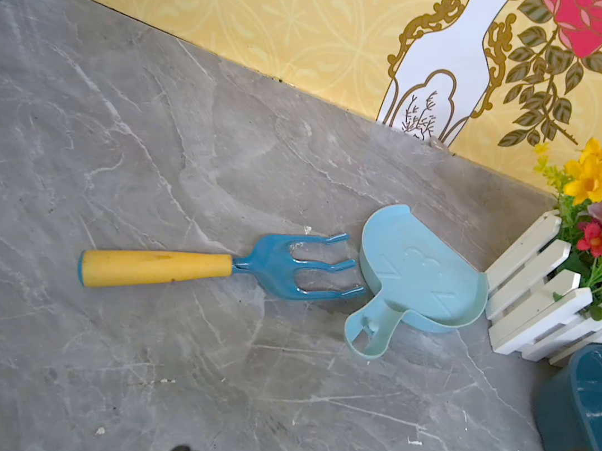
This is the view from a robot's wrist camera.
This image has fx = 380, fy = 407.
Of the fence planter at (536, 292) and the dustpan at (421, 279), the camera is farther from the dustpan.
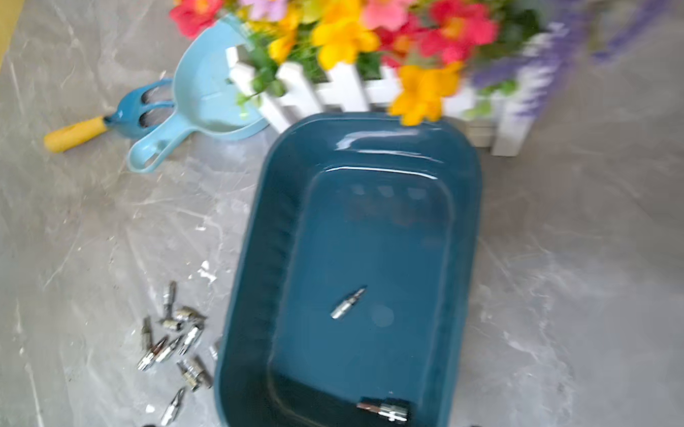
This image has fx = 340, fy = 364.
Of the point at (359, 179) and the dark teal storage box at (246, 313), the camera is farther from the point at (359, 179).
